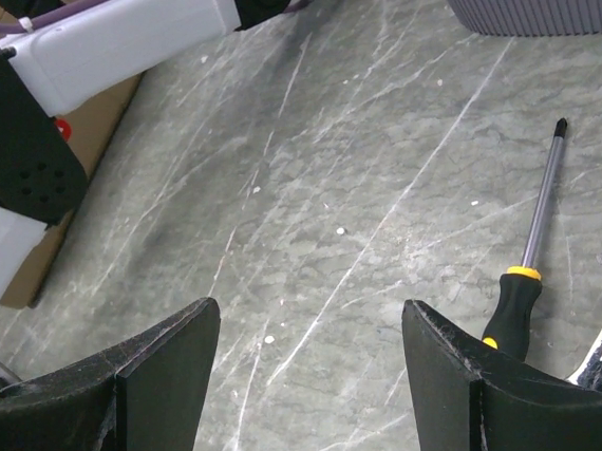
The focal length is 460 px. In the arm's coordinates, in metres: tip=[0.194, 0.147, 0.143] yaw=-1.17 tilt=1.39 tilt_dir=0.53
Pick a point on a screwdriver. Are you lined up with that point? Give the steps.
Screwdriver: pixel (508, 330)
Spot straight below the gripper: (462, 380)
Error right in the image ≈ 0.032 m
Error up in the image ≈ 0.018 m
Image right, in the arm's axes = (cos(yaw), sin(yaw)) = (cos(-1.17), sin(-1.17)) = (0.390, -0.921)
Image up, in the arm's axes = (-sin(yaw), cos(yaw)) = (0.921, 0.390)
Move = error right × image right + error up × image up = 0.032 × (0.390, -0.921) + 0.018 × (0.921, 0.390) = (0.029, -0.022) m
Target = tip + move = (0.194, 0.147) + (0.029, -0.022) = (0.223, 0.125) m
Distance to move = √(0.029² + (-0.022)²) = 0.036 m
Lined up (within 0.02 m)? 0.036 ≥ 0.02, so no
